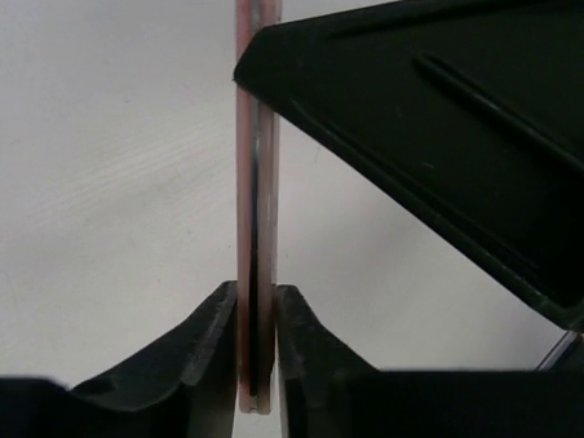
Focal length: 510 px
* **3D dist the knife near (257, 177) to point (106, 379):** 2.2 inches
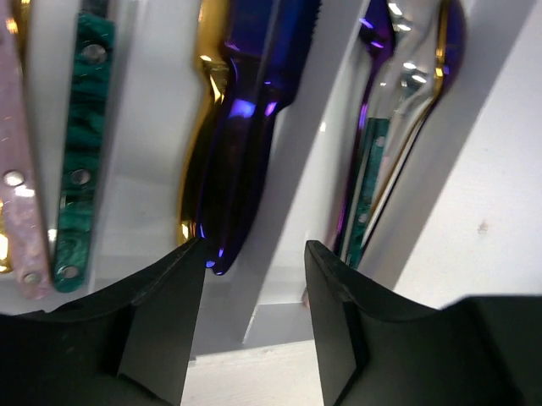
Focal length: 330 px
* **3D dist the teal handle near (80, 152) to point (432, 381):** 5.1 inches
